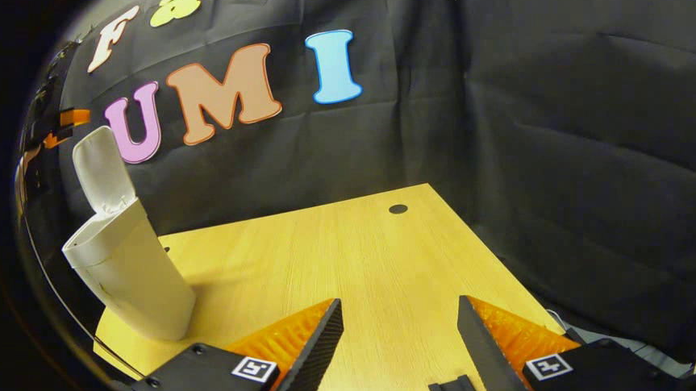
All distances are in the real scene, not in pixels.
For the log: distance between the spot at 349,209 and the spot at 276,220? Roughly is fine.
approx 0.25 meters
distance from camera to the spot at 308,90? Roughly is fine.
Depth: 0.82 meters.
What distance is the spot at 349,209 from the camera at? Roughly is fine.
Depth: 0.82 meters.
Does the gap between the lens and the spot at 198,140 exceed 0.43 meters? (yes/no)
Yes
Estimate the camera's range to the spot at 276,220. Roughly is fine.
Approximately 0.85 meters.
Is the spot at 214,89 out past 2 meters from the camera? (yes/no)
No
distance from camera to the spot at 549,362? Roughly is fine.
It's 0.05 meters away.
